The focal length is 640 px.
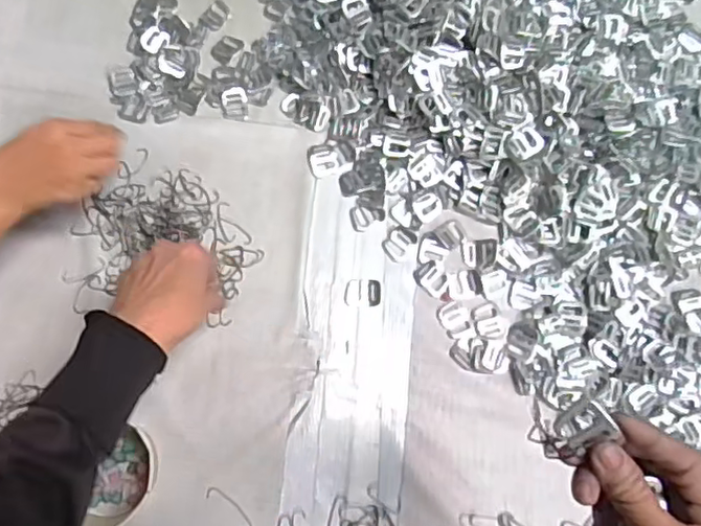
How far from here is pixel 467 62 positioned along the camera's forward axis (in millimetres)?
647

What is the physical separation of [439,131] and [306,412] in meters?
0.305

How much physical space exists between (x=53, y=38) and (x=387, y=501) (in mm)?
576

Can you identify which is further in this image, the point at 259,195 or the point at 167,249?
the point at 259,195

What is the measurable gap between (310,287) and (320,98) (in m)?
0.198

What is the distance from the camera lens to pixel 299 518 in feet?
1.862

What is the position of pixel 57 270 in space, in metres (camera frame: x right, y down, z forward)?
(-0.280, 0.007, 0.588)

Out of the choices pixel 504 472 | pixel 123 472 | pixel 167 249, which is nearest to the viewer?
pixel 167 249

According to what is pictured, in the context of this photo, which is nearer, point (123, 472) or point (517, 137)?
point (123, 472)

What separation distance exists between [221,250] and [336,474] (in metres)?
0.230

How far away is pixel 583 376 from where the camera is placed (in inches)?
24.63

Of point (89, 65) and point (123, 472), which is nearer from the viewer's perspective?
point (123, 472)

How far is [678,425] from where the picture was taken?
0.632 m

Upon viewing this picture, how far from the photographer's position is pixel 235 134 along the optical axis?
65.0 centimetres

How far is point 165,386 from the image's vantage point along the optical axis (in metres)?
0.573

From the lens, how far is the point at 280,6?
0.694m

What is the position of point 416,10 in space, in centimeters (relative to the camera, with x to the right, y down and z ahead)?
(6.6, -25.4, 64.7)

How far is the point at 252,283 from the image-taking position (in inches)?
24.07

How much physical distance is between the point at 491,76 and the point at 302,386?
351 mm

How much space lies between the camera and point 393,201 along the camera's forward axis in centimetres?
65.0

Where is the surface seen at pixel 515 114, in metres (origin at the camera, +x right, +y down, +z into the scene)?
(0.160, -0.147, 0.649)

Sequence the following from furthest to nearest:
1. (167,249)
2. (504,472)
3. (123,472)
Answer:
(504,472)
(123,472)
(167,249)

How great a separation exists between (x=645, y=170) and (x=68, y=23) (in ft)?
2.029
